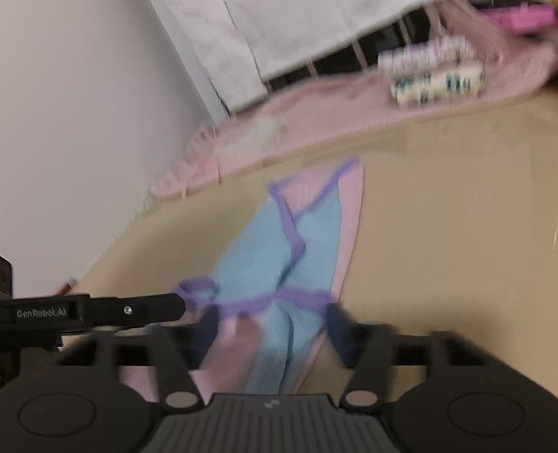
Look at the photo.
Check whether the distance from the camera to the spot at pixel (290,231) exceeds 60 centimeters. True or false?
False.
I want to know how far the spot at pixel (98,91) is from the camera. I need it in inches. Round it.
Around 24 inches.
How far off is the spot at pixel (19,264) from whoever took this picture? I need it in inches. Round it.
Around 16 inches.
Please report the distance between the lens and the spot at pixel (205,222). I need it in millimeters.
Around 439 millimeters.
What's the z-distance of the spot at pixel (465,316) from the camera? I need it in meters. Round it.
Around 0.15 meters.
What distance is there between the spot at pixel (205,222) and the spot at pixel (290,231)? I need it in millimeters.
Around 185 millimeters.
